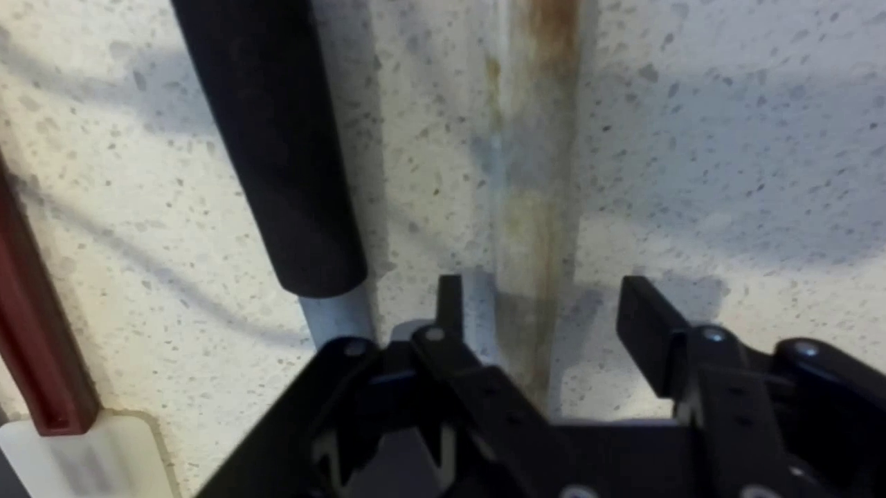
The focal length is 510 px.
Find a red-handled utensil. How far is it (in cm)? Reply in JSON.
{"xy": [34, 331], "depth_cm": 15.4}
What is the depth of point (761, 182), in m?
0.165
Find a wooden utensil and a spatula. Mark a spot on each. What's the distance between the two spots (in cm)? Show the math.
Wooden utensil: at (530, 229), depth ≈ 15.3 cm
Spatula: at (277, 158), depth ≈ 12.0 cm
Gap in the image plane ≈ 6.7 cm
Depth gap = 15.3 − 12.0 = 3.3 cm
Distance = √(gap in the image plane² + depth gap²) = √(6.7² + 3.3²) = 7.5 cm
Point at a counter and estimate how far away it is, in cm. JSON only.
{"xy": [796, 41], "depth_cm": 13.9}
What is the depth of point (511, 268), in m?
0.162
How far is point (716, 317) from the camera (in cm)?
19.9
